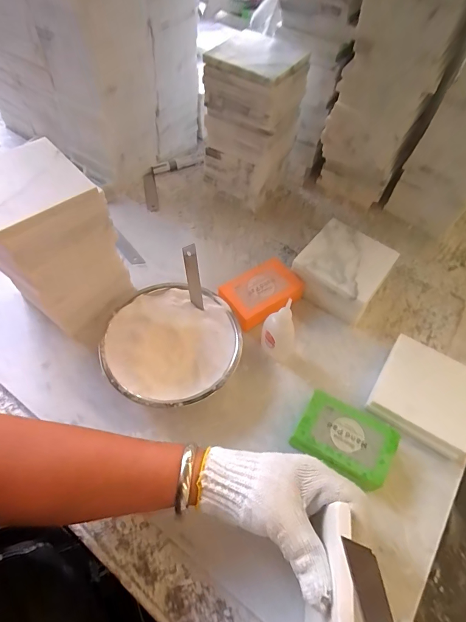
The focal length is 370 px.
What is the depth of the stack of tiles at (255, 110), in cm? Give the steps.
Edge pixels: (261, 34), (229, 196)
Actual size ≈ 24.1 cm
Size in pixels = √((261 − 229)² + (196 − 34)²) = 165 px
Depth = focal length × actual size / size in pixels = 370 × 24.1 / 165 = 54.0 cm
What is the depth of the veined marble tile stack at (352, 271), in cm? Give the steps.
Edge pixels: (362, 232), (315, 305)
Actual size ≈ 11.3 cm
Size in pixels = √((362 − 315)² + (305 − 232)²) = 87 px
Depth = focal length × actual size / size in pixels = 370 × 11.3 / 87 = 48.1 cm
